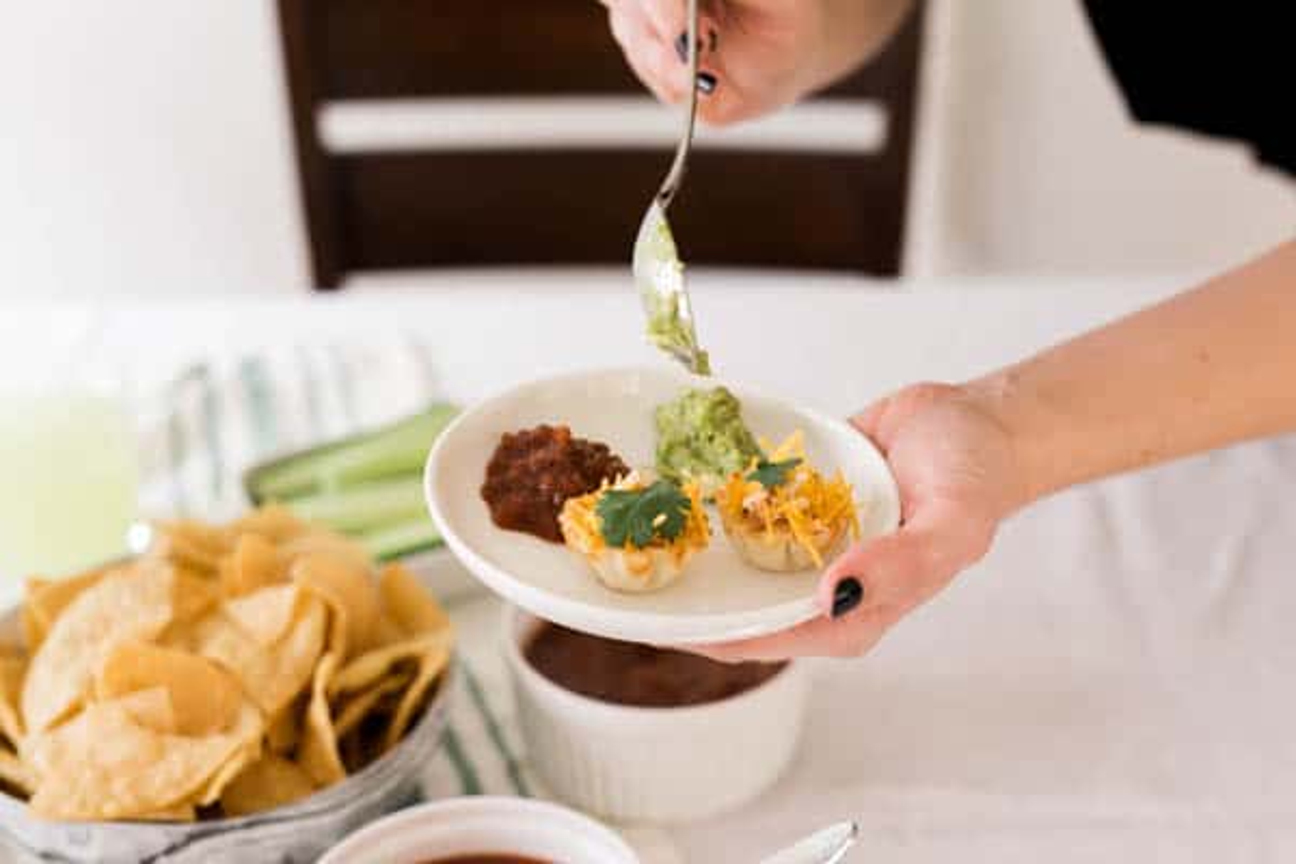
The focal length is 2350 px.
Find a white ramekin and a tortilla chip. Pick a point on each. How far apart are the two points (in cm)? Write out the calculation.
White ramekin: at (653, 744), depth ≈ 83.9 cm
Tortilla chip: at (124, 763), depth ≈ 78.3 cm
Difference across the image ≈ 17.6 cm
Depth difference = 83.9 - 78.3 = 5.6 cm
Total distance = sqrt(difference across the image^2 + depth difference^2) = sqrt(17.6^2 + 5.6^2) = 18.5 cm
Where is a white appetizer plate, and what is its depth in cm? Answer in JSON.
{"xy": [631, 439], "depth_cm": 87.7}
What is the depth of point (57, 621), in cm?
85.7
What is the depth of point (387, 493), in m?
1.011
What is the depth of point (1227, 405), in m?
0.911
